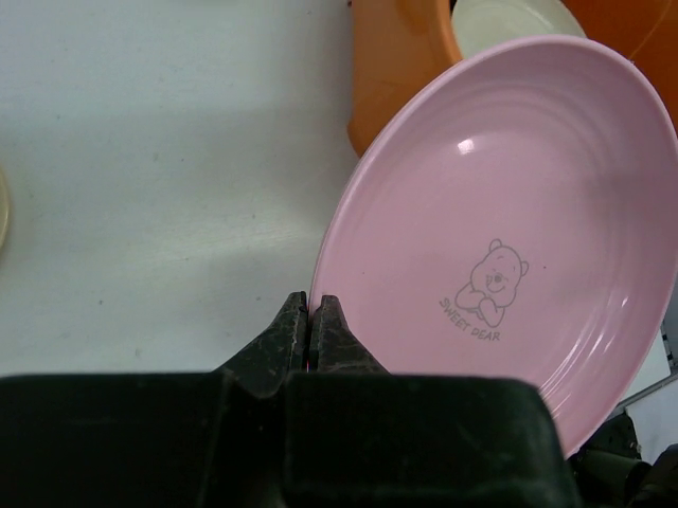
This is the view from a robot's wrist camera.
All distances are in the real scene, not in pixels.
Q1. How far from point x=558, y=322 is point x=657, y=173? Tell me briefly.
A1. Estimated: 3.3 inches.

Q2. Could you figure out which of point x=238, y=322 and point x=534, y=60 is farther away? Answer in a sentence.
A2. Point x=238, y=322 is the more distant one.

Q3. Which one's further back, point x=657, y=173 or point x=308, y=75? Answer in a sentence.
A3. I think point x=308, y=75.

